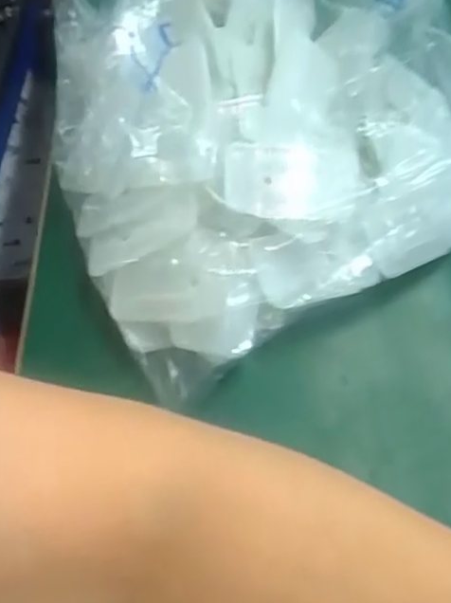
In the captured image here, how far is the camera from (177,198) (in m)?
0.349

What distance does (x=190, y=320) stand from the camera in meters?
0.330

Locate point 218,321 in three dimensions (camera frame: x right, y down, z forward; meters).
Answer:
(-0.004, 0.011, 0.328)

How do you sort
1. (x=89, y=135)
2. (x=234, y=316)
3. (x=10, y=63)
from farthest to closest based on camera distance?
(x=10, y=63), (x=89, y=135), (x=234, y=316)

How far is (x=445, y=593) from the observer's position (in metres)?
0.195

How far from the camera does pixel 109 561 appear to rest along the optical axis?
18.1cm

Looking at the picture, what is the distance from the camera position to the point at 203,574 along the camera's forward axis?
189mm

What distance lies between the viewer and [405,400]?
33.5cm

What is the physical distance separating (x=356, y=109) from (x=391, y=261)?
0.302ft

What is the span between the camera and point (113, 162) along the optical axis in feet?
1.203

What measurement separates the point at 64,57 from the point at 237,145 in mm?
177

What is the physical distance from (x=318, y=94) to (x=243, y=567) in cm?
26.9

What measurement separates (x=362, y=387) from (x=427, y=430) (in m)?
0.039

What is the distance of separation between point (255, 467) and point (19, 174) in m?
0.607

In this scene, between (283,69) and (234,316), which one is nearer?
(234,316)

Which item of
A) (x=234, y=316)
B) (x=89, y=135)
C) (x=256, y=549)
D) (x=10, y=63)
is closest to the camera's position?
(x=256, y=549)

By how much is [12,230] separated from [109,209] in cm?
34.5

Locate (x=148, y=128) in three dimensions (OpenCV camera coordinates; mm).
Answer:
(-41, -92, 346)

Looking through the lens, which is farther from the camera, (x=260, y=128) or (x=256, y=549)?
(x=260, y=128)

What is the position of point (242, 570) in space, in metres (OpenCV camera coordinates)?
(0.005, 0.079, 0.189)

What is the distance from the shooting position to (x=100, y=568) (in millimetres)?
181

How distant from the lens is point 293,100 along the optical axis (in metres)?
0.362
